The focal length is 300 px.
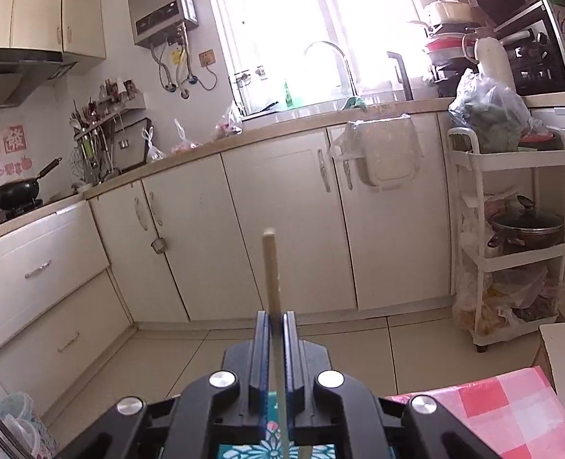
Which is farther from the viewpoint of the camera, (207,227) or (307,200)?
(207,227)

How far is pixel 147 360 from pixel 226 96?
1.354 metres

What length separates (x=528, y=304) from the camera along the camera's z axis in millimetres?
696

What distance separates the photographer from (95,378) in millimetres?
1027

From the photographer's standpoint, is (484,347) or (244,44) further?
(244,44)

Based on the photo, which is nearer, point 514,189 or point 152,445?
point 152,445

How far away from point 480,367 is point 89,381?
1.539 m

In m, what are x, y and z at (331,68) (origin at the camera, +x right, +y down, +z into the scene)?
(0.256, -0.836, 1.365)

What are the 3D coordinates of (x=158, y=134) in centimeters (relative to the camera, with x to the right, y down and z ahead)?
(-71.0, -55.7, 155.3)

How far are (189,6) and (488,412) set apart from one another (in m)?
1.885

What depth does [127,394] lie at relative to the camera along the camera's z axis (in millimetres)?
930

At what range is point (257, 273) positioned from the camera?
1119mm

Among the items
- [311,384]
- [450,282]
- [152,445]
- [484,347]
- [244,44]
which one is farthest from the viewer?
[244,44]

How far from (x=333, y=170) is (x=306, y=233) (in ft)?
0.775

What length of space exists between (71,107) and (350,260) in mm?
1901

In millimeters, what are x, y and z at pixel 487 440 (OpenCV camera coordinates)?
(207, 204, 185)

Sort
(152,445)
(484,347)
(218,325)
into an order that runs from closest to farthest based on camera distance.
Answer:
(152,445), (484,347), (218,325)

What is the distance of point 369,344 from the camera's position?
0.976m

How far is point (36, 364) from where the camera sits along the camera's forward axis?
745 millimetres

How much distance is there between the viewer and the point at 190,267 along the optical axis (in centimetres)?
117.1

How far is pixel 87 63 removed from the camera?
4.574 ft

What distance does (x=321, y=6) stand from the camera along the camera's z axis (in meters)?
1.267

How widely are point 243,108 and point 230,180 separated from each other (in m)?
0.656
